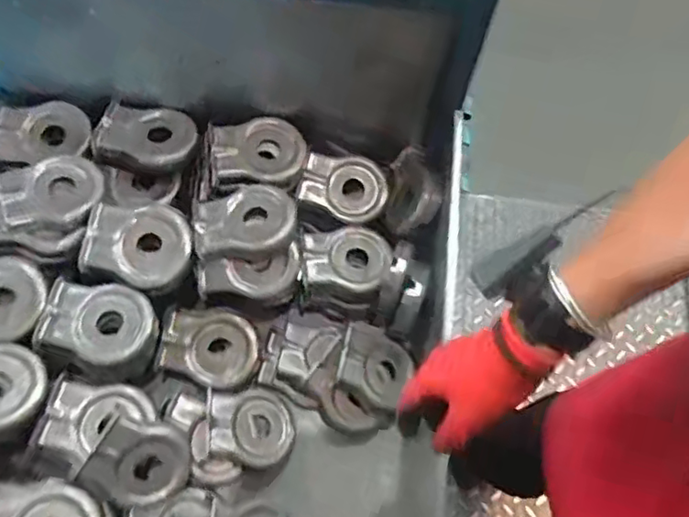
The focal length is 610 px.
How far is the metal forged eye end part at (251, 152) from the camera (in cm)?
79.6
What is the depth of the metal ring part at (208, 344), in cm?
78.9
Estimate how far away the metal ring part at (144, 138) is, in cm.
80.8
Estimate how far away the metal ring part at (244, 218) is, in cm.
76.2
